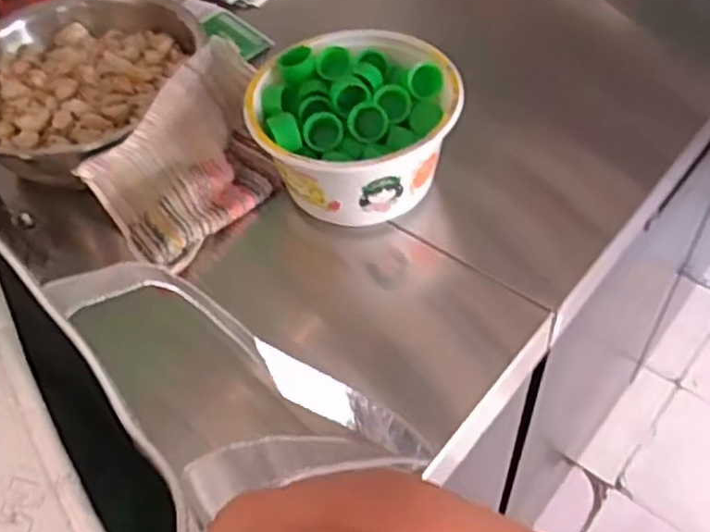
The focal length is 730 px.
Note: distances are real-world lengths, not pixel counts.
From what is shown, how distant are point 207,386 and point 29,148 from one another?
343mm

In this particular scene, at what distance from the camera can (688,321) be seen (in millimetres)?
1850

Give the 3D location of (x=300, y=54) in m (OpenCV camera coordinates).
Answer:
(-0.048, -0.184, 0.629)

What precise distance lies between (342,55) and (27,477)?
0.481 meters

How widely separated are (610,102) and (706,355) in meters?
0.952

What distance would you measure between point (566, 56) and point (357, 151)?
0.736 metres

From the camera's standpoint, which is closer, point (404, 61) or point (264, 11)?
point (404, 61)

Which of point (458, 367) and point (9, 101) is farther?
point (458, 367)

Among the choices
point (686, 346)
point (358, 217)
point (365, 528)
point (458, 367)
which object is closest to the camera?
point (365, 528)

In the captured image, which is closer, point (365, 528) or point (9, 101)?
point (365, 528)

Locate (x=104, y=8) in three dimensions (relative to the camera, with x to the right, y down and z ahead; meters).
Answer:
(-0.250, -0.256, 0.714)

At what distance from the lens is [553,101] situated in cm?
121.4

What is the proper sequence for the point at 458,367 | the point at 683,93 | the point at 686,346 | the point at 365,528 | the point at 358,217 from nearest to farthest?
the point at 365,528
the point at 358,217
the point at 458,367
the point at 683,93
the point at 686,346

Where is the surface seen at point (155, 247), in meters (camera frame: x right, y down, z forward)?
(-0.166, -0.016, 0.601)

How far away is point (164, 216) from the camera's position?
61.6 cm

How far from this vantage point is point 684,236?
1194mm

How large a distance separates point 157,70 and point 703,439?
148.0cm

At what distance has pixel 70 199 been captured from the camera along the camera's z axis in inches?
28.73

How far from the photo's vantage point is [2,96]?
68.1cm

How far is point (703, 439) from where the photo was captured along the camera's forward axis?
165.6cm

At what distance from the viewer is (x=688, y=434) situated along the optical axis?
1655mm

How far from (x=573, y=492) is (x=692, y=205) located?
0.690 metres

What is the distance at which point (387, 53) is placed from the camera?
62.8 cm
